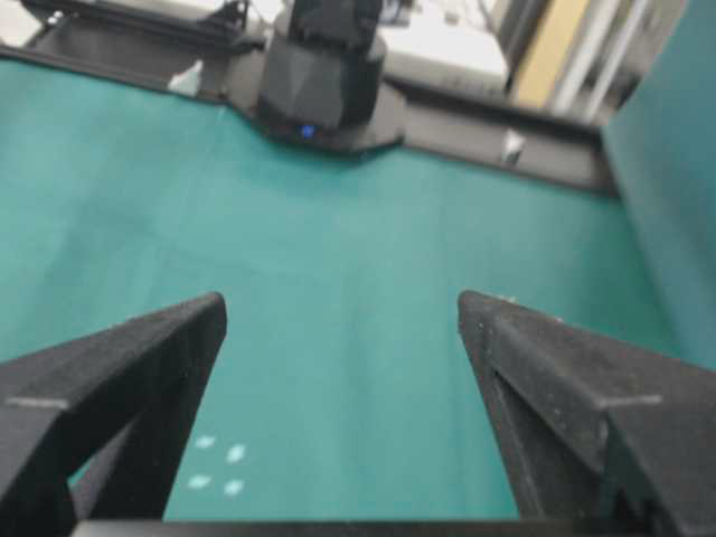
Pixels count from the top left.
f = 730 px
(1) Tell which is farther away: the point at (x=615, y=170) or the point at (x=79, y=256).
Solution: point at (x=615, y=170)
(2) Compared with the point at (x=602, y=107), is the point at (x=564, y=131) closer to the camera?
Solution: yep
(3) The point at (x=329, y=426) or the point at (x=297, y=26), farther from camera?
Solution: point at (x=297, y=26)
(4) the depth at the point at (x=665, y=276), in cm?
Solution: 66.1
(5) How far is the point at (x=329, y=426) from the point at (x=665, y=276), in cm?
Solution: 36.7
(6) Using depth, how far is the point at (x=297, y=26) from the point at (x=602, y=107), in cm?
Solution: 119.6
